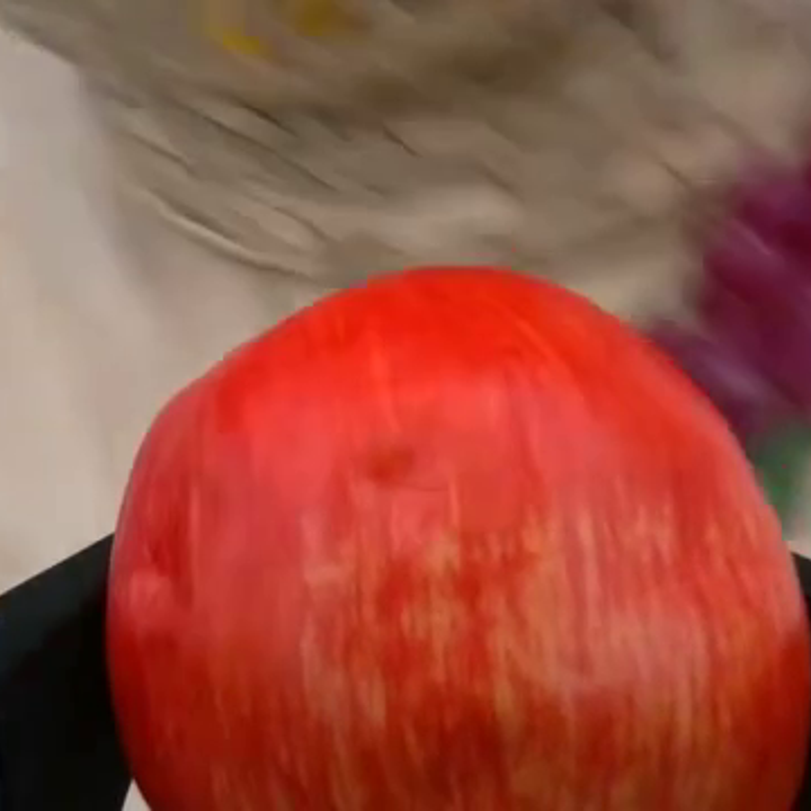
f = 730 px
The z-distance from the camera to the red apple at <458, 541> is 0.060 m.
